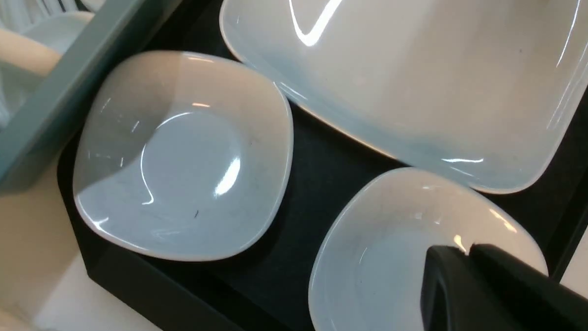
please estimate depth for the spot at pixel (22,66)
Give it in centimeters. about 27.1 cm
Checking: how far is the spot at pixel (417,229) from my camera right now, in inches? about 11.2 in
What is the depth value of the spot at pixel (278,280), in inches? about 10.9 in
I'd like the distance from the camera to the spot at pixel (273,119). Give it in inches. about 11.0 in
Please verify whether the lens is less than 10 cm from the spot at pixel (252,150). no
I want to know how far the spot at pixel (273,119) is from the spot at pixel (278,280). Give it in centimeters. about 10.1 cm
